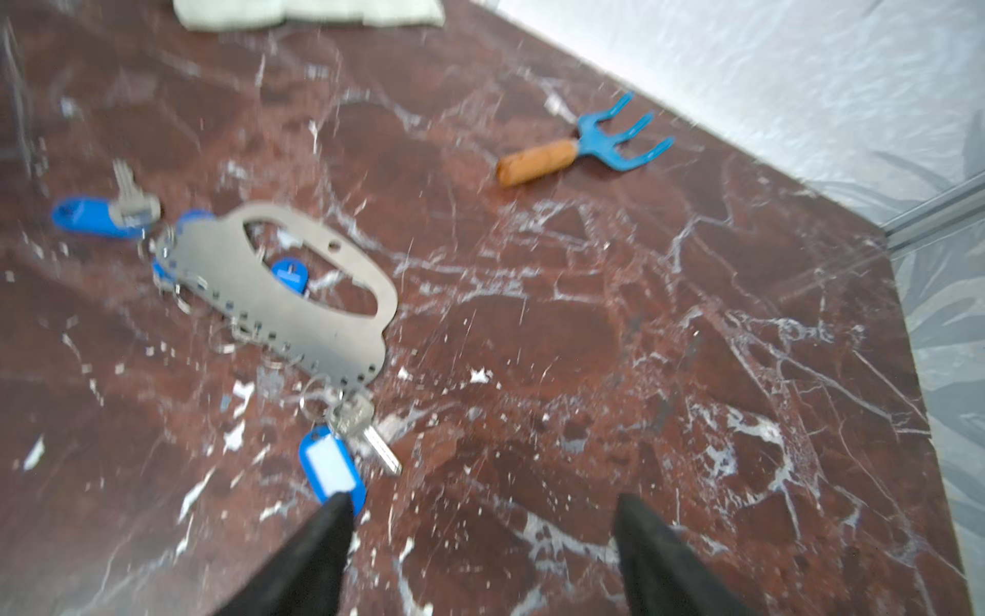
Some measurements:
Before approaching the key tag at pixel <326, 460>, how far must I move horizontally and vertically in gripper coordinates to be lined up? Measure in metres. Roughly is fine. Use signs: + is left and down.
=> [+0.09, +0.07]
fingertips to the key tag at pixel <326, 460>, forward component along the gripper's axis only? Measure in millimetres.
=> 74
